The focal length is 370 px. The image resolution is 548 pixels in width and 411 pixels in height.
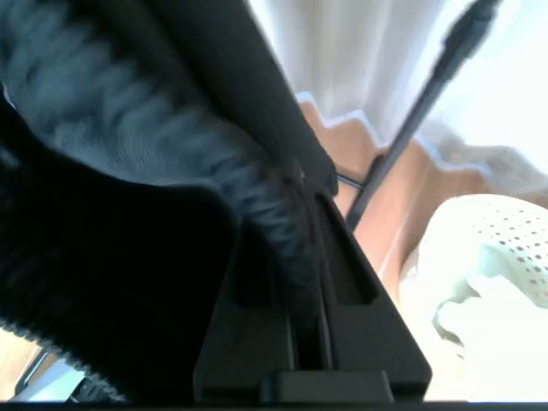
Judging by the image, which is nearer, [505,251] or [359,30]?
[359,30]

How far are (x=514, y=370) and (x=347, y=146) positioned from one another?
751 millimetres

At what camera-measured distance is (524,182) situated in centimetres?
107.3

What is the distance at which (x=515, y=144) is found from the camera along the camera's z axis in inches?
38.85

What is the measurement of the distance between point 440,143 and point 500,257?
0.37 m

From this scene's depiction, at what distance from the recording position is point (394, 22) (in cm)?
78.1

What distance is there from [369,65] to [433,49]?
0.762ft

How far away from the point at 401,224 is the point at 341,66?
19.97 inches

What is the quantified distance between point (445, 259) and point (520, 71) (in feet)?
1.79

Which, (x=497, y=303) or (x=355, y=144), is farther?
(x=355, y=144)

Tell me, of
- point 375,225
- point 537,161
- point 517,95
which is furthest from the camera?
point 375,225

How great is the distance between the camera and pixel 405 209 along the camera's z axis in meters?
1.16

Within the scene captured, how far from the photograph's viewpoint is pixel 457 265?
42.49 inches

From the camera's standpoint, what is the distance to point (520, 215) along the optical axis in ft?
2.82

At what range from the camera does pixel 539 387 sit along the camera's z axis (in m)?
0.69

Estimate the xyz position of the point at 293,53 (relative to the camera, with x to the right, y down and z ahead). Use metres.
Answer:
(0.054, -0.411, 1.000)

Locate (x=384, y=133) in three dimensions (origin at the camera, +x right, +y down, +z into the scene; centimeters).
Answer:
(33.0, -21.8, 112.5)

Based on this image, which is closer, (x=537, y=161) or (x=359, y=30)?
(x=359, y=30)

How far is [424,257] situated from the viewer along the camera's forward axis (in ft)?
2.61

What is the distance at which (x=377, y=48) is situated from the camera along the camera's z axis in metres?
0.89

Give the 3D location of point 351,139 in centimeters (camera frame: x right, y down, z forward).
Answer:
(25.4, -21.6, 123.2)

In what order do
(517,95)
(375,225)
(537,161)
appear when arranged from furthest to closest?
(375,225)
(537,161)
(517,95)

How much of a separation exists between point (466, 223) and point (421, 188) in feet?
0.74
